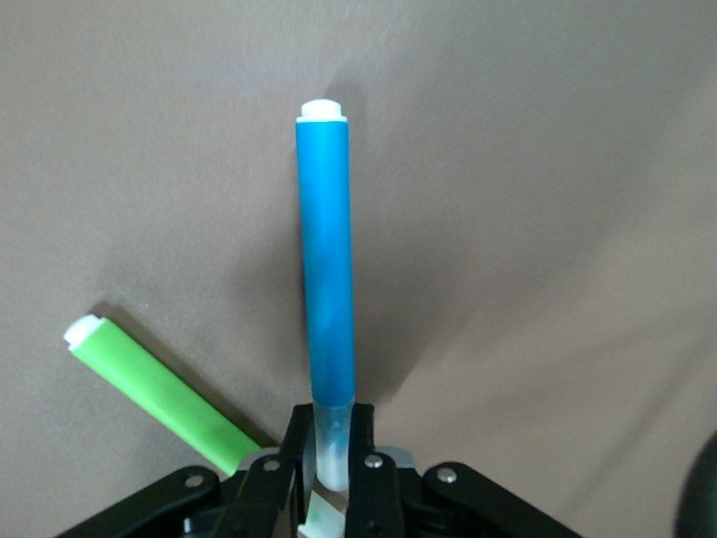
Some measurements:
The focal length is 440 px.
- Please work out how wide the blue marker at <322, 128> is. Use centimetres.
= 1.5
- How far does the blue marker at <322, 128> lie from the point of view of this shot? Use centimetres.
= 12.1
